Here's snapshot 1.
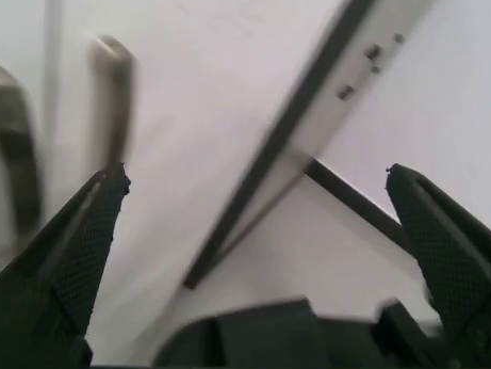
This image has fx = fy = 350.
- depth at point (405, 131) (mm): 1173
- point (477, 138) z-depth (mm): 1048
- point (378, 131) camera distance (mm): 1208
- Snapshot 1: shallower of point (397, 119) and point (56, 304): point (56, 304)
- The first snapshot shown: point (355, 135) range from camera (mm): 1256
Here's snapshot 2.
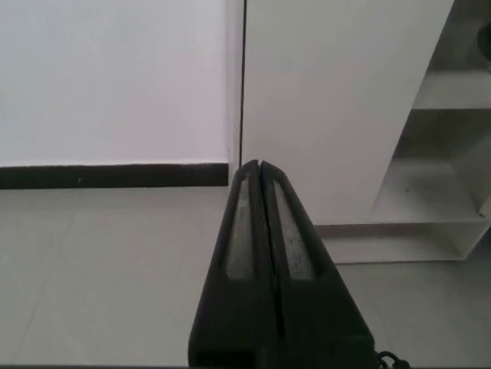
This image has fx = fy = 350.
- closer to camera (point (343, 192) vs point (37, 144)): point (343, 192)
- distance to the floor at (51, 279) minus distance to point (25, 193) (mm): -139
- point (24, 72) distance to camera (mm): 619
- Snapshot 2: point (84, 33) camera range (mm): 592
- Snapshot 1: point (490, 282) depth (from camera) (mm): 78
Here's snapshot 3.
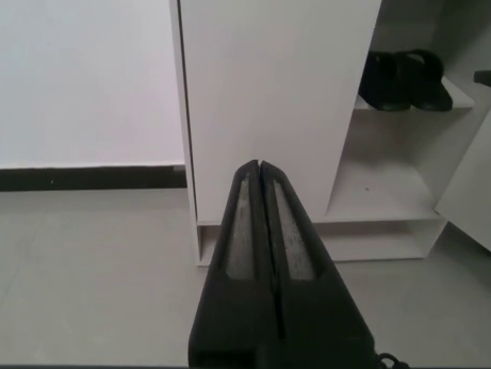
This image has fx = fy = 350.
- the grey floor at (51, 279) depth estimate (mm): 629
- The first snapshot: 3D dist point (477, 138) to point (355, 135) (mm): 361
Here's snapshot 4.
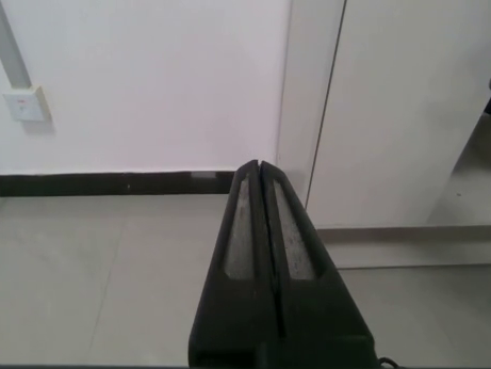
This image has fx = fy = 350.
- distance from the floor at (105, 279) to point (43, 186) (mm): 281
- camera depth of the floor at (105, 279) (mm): 643
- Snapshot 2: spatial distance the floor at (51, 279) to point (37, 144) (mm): 284
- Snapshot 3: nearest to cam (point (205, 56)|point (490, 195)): point (205, 56)
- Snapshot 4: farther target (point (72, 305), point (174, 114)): point (174, 114)
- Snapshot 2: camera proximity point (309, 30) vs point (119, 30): point (309, 30)
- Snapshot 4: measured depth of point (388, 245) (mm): 736
